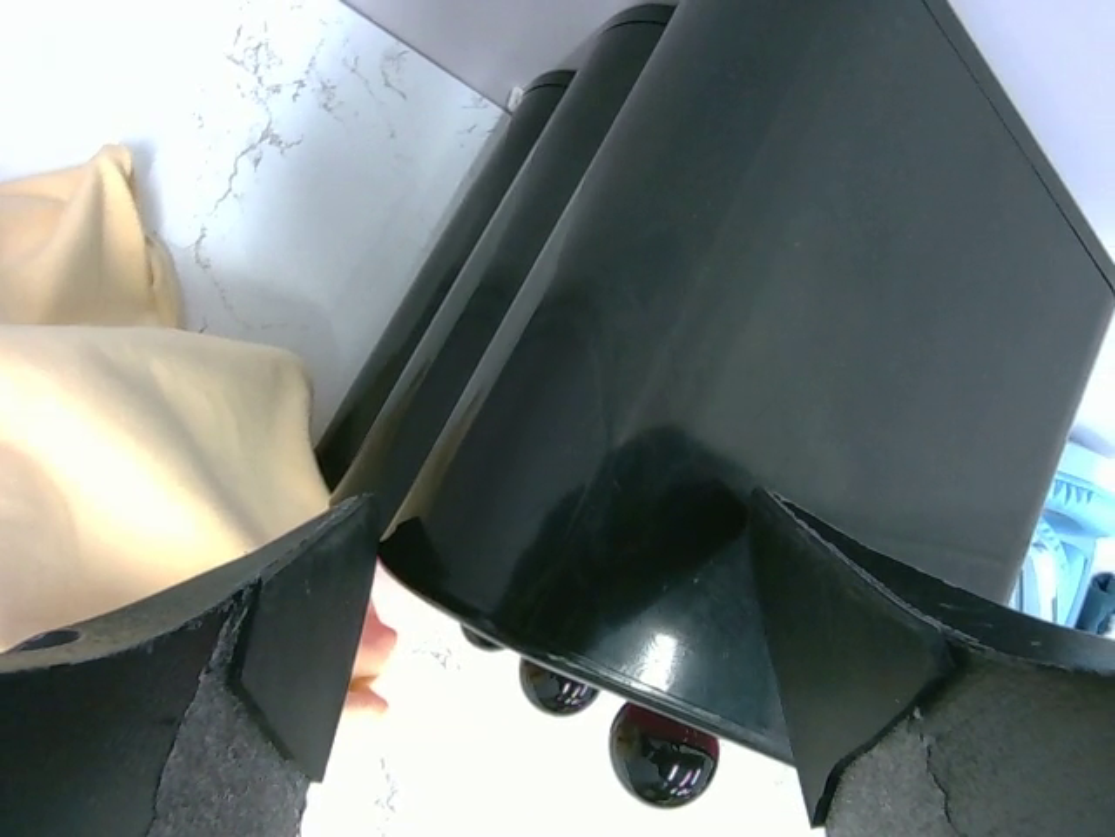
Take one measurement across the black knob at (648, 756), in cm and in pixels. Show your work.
True size ≈ 2.9 cm
Edge pixels: (610, 741), (710, 781)
Apparent size = √((710 - 610)² + (781 - 741)²) = 108 px
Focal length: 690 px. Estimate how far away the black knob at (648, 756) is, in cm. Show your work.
Depth = focal length · true size / apparent size = 690 · 2.9 / 108 = 18.5 cm
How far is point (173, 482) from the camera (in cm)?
17.0
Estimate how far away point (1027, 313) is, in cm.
21.1
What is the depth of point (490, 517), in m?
0.14
